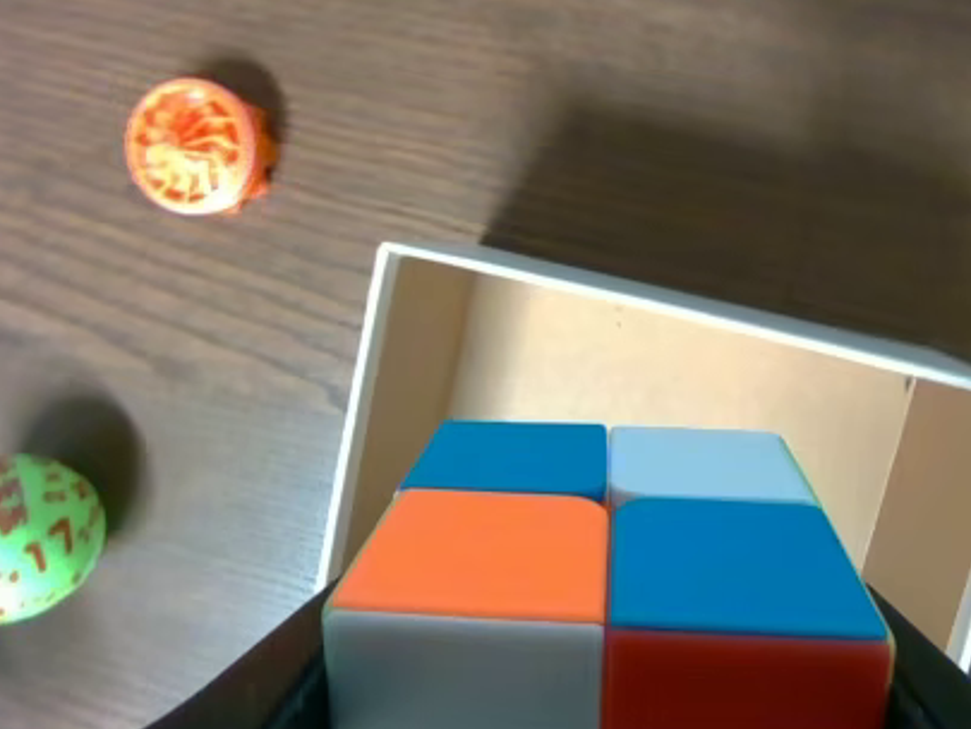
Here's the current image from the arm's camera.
Hit the toy sideways toward the farthest side edge of the frame. Which way is that, left or right?
right

Is it accurate to tell a viewer of this photo that the multicoloured cube seen at (602, 619) sits on the right side of the toy?
yes

In the camera's image, would moving the multicoloured cube seen at (602, 619) straight to the left head it toward the green numbered ball?
yes

If the multicoloured cube seen at (602, 619) and the toy swapped places, would the multicoloured cube seen at (602, 619) look smaller to the camera afterward?
yes

